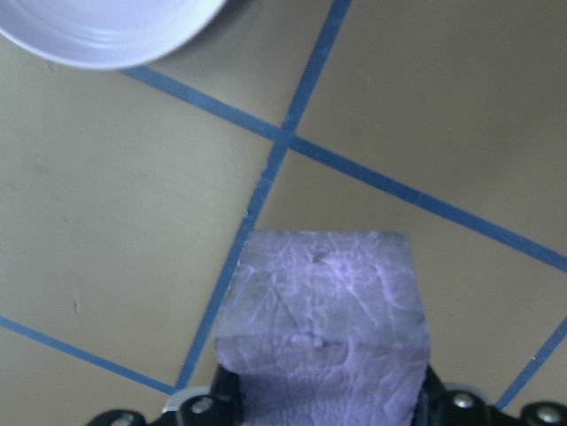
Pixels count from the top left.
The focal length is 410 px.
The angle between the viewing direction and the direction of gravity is 21 deg.
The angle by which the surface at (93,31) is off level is 29 deg.
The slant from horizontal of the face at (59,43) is 51 deg.
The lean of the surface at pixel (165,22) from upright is 52 deg.
